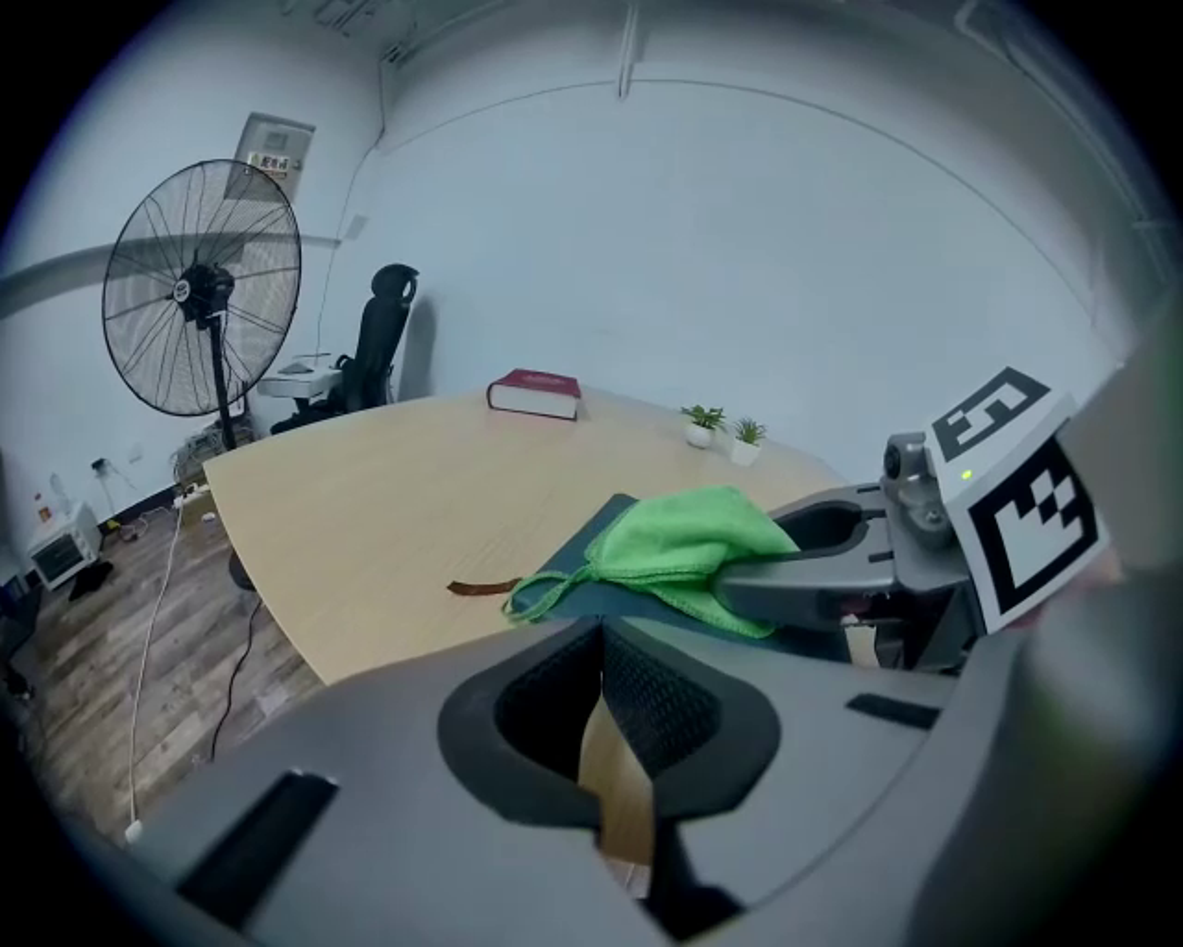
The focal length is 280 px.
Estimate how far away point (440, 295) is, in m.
1.155
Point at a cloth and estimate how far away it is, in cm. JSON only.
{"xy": [662, 548], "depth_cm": 15.5}
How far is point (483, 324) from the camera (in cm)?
114.1
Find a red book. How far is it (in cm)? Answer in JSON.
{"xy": [531, 393], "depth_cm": 50.5}
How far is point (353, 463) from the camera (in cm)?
24.9
